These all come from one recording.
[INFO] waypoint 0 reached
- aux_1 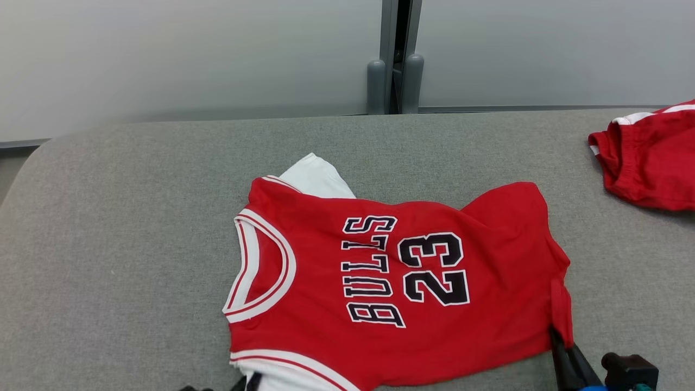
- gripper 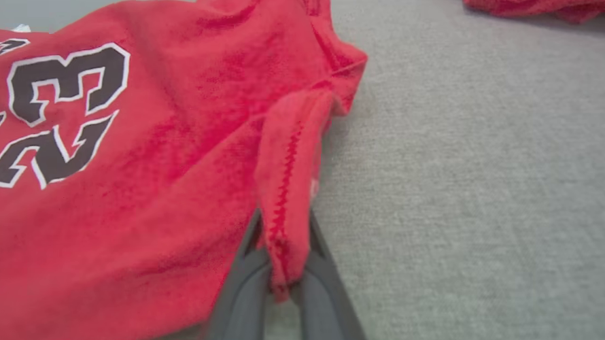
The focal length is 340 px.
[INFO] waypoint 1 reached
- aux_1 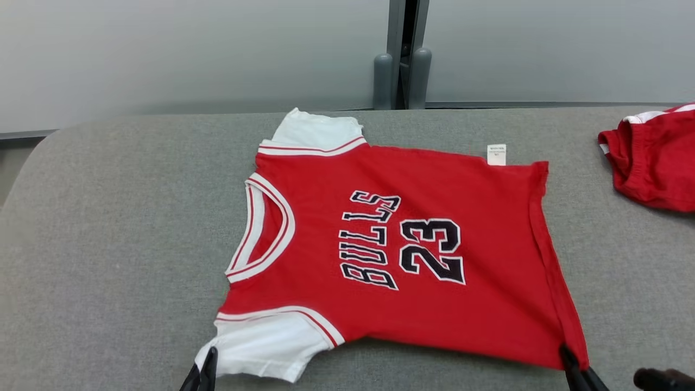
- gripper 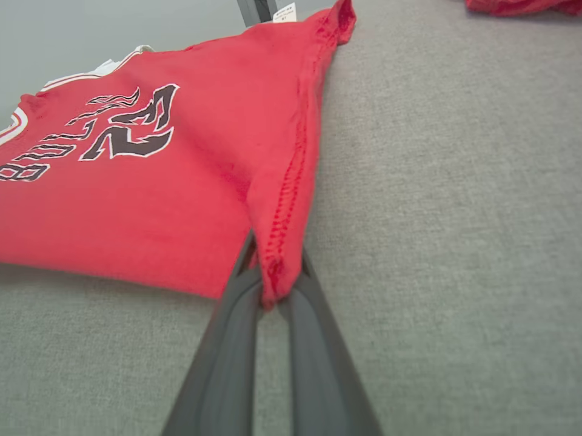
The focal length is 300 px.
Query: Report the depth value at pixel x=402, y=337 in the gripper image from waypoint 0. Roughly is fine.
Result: 10 centimeters
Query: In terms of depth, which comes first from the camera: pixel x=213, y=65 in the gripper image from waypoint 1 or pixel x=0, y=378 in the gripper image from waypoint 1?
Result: pixel x=0, y=378 in the gripper image from waypoint 1
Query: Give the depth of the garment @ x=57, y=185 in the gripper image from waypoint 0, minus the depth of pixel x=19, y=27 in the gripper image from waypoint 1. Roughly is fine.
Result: -50 centimeters
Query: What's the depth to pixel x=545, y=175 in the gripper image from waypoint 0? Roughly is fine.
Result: 14 centimeters
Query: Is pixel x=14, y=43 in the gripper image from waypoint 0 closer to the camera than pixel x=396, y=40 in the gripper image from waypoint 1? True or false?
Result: true
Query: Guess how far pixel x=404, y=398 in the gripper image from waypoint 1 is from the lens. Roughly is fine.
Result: 11 centimeters
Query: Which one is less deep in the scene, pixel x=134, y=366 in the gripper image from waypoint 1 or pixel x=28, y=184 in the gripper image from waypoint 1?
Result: pixel x=134, y=366 in the gripper image from waypoint 1
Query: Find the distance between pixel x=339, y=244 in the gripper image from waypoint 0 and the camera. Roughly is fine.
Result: 12 centimeters
